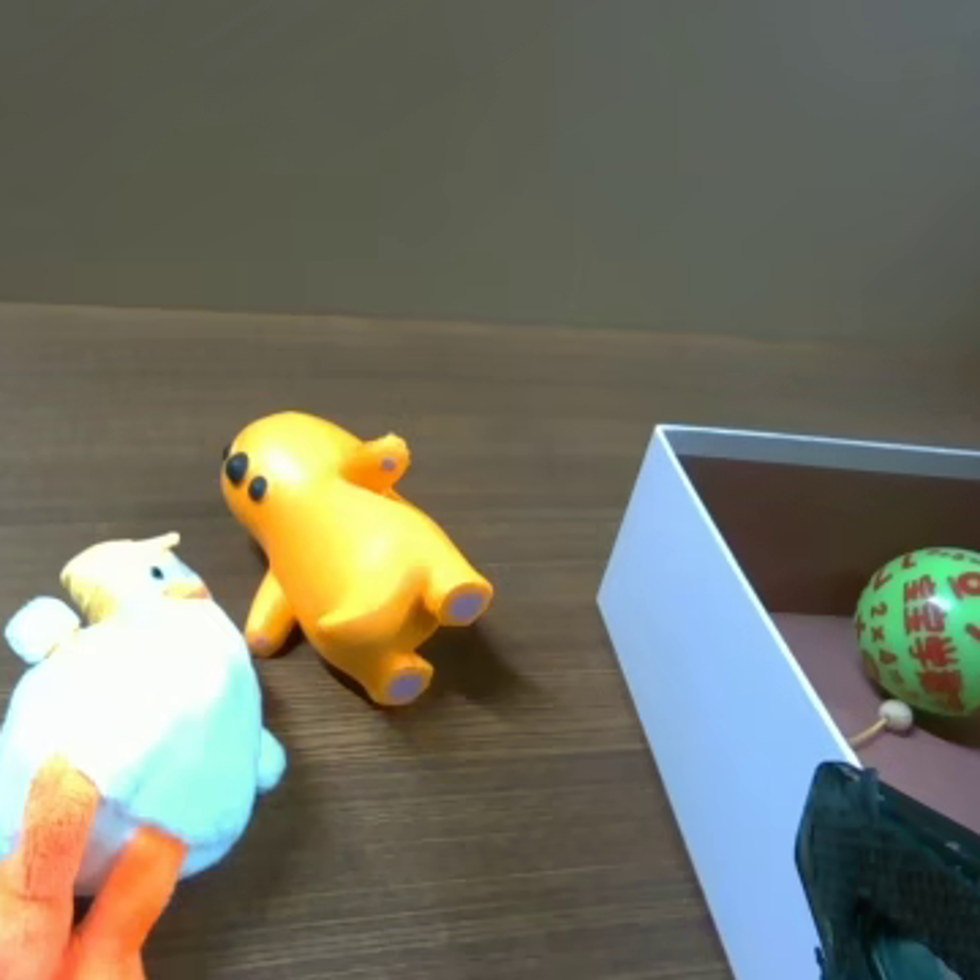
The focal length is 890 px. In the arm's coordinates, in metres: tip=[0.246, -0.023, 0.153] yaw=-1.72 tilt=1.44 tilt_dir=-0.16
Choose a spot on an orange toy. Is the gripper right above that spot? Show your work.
Orange toy: at (368, 581)
Spot straight below the gripper: below the image
Offset right in the image: about 0.009 m
Offset up in the image: about 0.176 m
Image right, in the arm's axes = (cos(yaw), sin(yaw)) = (cos(-1.72), sin(-1.72)) = (-0.149, -0.989)
Image up, in the arm's axes = (-sin(yaw), cos(yaw)) = (0.989, -0.149)
Move = offset right * image right + offset up * image up = 0.009 * (-0.149, -0.989) + 0.176 * (0.989, -0.149) = (0.173, -0.035) m
New position = tip + move = (0.246, -0.023) + (0.173, -0.035) = (0.419, -0.058) m
Length of the move = sqrt(0.173^2 + (-0.035)^2) = 0.177 m
Lined up (within 0.02 m)? 0.177 >= 0.02, so no
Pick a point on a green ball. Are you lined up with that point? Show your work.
Green ball: at (951, 611)
Spot straight below the gripper: below the image
Offset right in the image: about 0.226 m
Offset up in the image: about 0.187 m
Image right, in the arm's axes = (cos(yaw), sin(yaw)) = (cos(-1.72), sin(-1.72)) = (-0.149, -0.989)
Image up, in the arm's axes = (-sin(yaw), cos(yaw)) = (0.989, -0.149)
Move = offset right * image right + offset up * image up = 0.226 * (-0.149, -0.989) + 0.187 * (0.989, -0.149) = (0.151, -0.251) m
New position = tip + move = (0.246, -0.023) + (0.151, -0.251) = (0.397, -0.274) m
Length of the move = sqrt(0.151^2 + (-0.251)^2) = 0.293 m
Lined up (within 0.02 m)? 0.293 >= 0.02, so no
